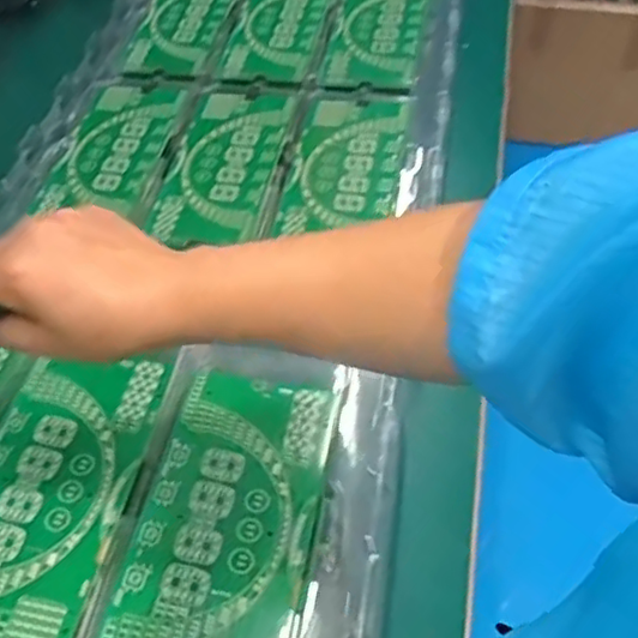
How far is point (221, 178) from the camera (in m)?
0.78
